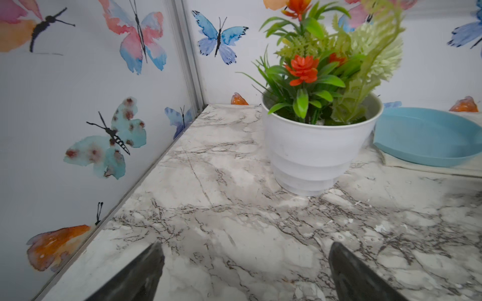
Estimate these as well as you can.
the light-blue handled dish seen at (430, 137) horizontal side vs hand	right
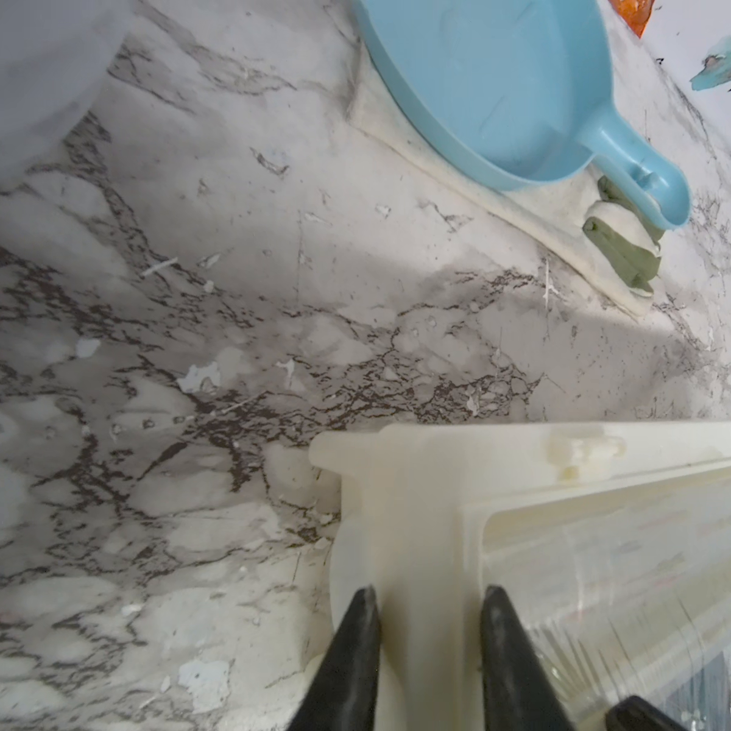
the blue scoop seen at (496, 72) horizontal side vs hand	right
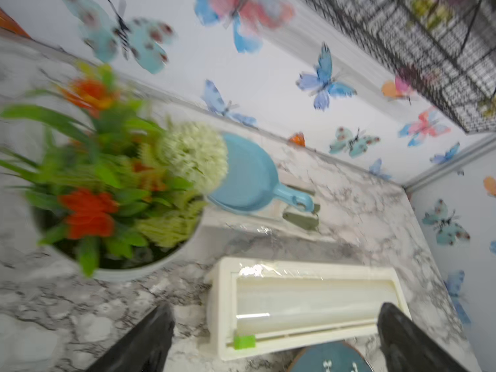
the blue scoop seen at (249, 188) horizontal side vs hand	left
